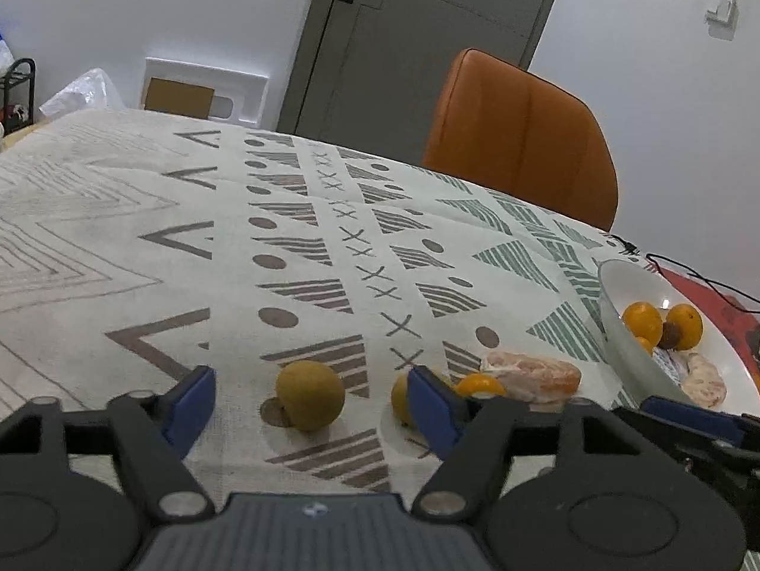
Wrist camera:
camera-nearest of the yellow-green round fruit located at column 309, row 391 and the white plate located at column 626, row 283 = yellow-green round fruit
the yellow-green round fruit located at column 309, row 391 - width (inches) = 1
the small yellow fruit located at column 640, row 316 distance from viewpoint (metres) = 0.27
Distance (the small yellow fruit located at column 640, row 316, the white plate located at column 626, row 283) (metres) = 0.07
